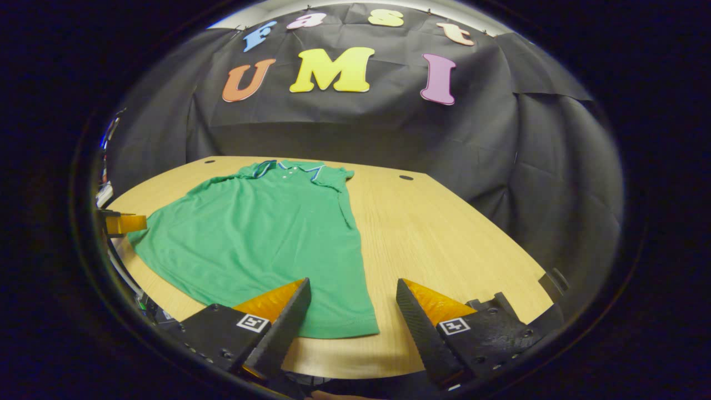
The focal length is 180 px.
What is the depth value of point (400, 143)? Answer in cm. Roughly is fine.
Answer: 69 cm
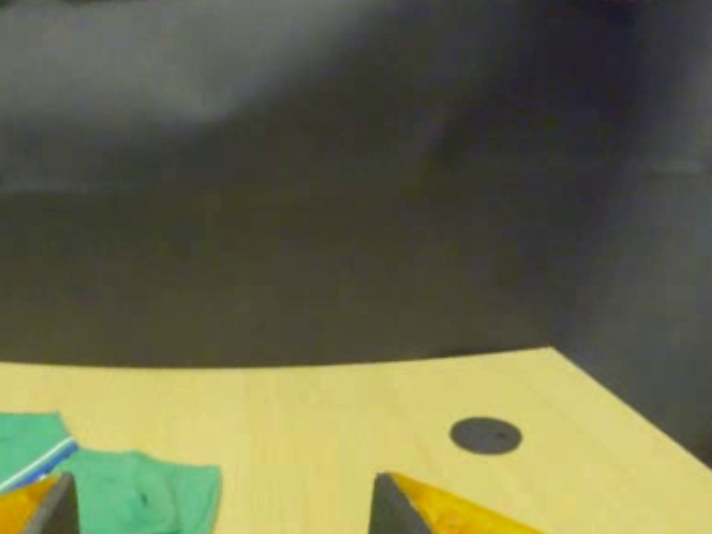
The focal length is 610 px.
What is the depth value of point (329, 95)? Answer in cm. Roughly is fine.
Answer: 42 cm
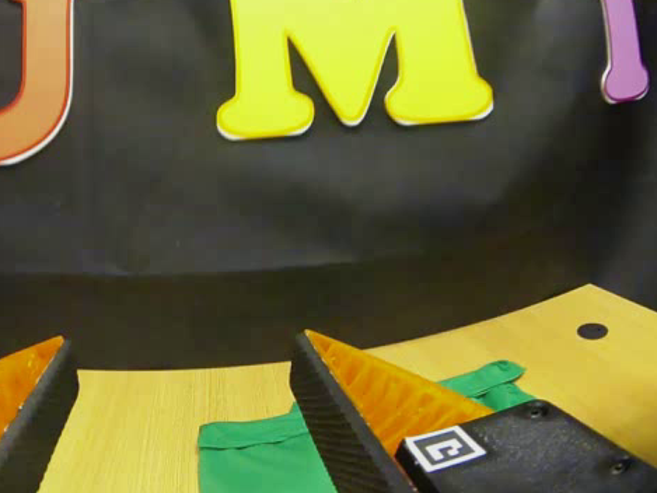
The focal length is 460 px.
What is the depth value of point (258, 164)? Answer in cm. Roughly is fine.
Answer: 48 cm
